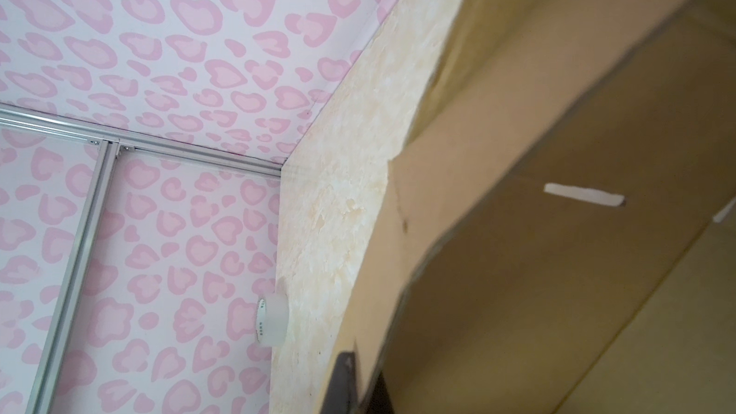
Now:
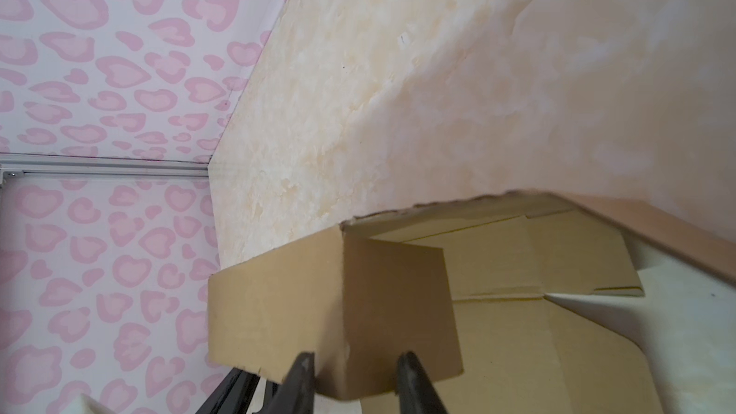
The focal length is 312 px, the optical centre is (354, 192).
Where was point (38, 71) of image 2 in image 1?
[160, 66]
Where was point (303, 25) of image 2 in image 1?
[395, 50]
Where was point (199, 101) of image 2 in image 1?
[284, 108]
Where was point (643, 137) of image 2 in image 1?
out of view
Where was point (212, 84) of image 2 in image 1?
[298, 94]
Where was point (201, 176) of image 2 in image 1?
[274, 175]
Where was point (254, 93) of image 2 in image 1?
[335, 108]
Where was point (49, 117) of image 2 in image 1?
[162, 105]
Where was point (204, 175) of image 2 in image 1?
[277, 175]
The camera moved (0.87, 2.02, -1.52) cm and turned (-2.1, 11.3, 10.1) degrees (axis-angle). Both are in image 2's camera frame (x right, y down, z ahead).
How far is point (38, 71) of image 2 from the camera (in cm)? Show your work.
Same point in image 1: (160, 66)
Lens distortion: small, but non-square pixels can throw off triangulation
Depth ~ 49.5 cm
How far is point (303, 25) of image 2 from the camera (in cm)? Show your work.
Same point in image 1: (395, 50)
Lens distortion: small, but non-square pixels can throw off triangulation
Depth ~ 42.1 cm
